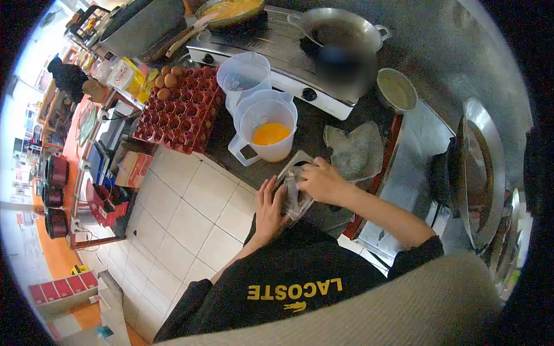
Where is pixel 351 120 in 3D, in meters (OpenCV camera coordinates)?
(0.275, -0.168, 0.512)

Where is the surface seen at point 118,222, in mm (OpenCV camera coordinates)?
(-1682, 568, 1424)

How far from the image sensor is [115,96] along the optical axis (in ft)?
4.508

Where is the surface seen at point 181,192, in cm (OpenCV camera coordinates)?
(-80.2, 19.1, 152.7)

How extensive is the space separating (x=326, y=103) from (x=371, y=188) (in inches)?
12.28

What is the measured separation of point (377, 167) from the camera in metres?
0.492

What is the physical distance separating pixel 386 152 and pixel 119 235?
8.506ft

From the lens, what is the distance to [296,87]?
49.9 centimetres

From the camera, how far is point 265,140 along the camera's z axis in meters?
0.560

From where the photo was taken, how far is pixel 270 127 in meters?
0.532

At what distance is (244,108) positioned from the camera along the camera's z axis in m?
0.384

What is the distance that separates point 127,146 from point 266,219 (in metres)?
1.493

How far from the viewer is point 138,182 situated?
143.1 centimetres

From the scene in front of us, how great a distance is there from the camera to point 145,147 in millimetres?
1348

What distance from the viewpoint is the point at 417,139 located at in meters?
0.509

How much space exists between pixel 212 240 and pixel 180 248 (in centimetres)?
34.9

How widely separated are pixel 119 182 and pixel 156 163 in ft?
1.422
